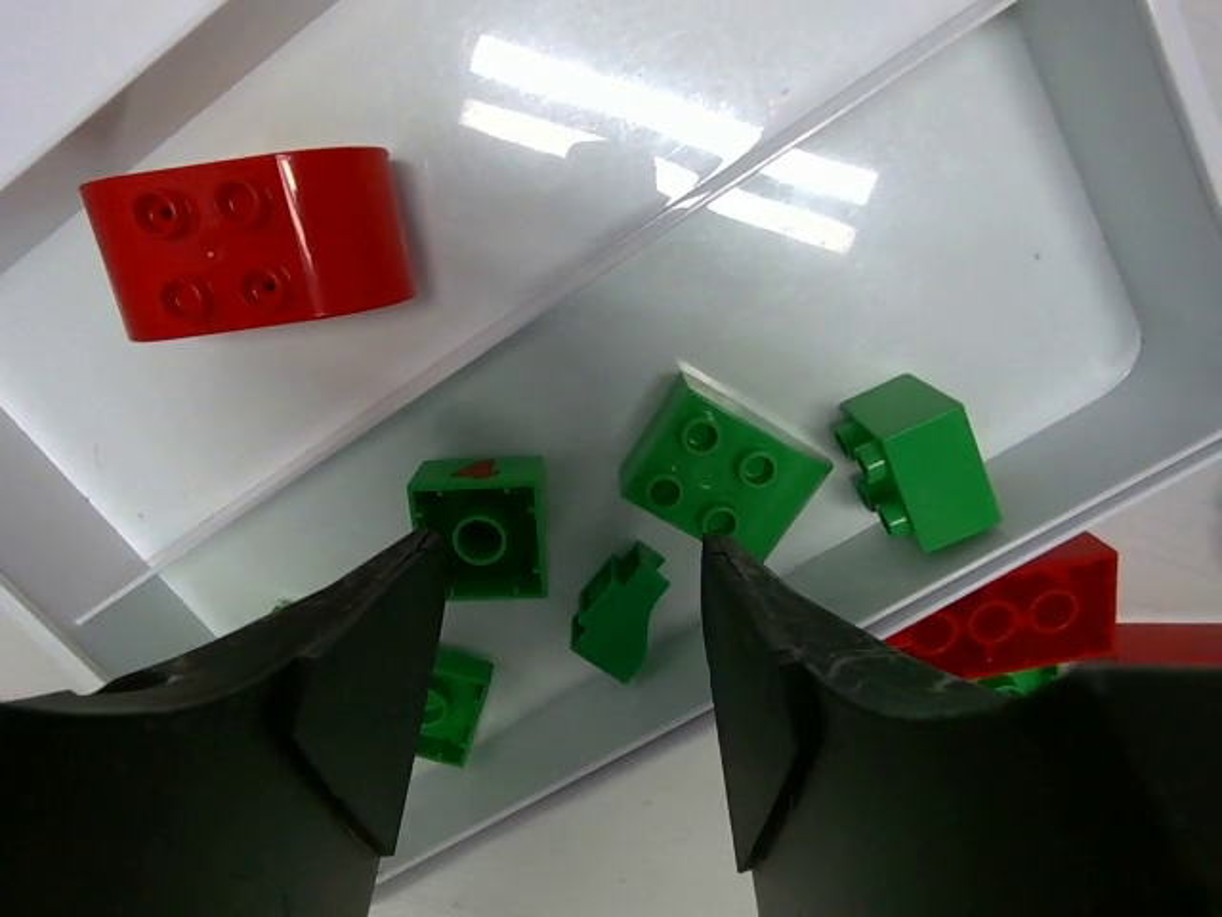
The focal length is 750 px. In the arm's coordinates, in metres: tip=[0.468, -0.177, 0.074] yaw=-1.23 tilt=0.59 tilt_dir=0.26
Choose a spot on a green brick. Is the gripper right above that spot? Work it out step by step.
Green brick: pixel (711, 467)
Spot straight below the gripper: (568, 469)
Offset right in the picture ≈ 0.034 m
Offset up in the picture ≈ 0.006 m
Picture right, in the arm's axes = (cos(yaw), sin(yaw)) = (cos(-1.23), sin(-1.23)) = (0.334, -0.942)
Picture up, in the arm's axes = (-sin(yaw), cos(yaw)) = (0.942, 0.334)
Move = offset right · picture right + offset up · picture up = 0.034 · (0.334, -0.942) + 0.006 · (0.942, 0.334) = (0.017, -0.030) m
Target = tip + move = (0.468, -0.177) + (0.017, -0.030) = (0.485, -0.207) m
Distance to move = √(0.017² + (-0.030)²) = 0.034 m
Lined up (within 0.02 m)? 0.034 ≥ 0.02, so no
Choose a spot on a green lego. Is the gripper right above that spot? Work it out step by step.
Green lego: pixel (909, 440)
Spot straight below the gripper: (568, 469)
Offset right in the picture ≈ 0.075 m
Offset up in the picture ≈ 0.016 m
Picture right, in the arm's axes = (cos(yaw), sin(yaw)) = (cos(-1.23), sin(-1.23)) = (0.334, -0.942)
Picture up, in the arm's axes = (-sin(yaw), cos(yaw)) = (0.942, 0.334)
Move = offset right · picture right + offset up · picture up = 0.075 · (0.334, -0.942) + 0.016 · (0.942, 0.334) = (0.040, -0.065) m
Target = tip + move = (0.468, -0.177) + (0.040, -0.065) = (0.508, -0.242) m
Distance to move = √(0.040² + (-0.065)²) = 0.076 m
Lined up (within 0.02 m)? 0.076 ≥ 0.02, so no
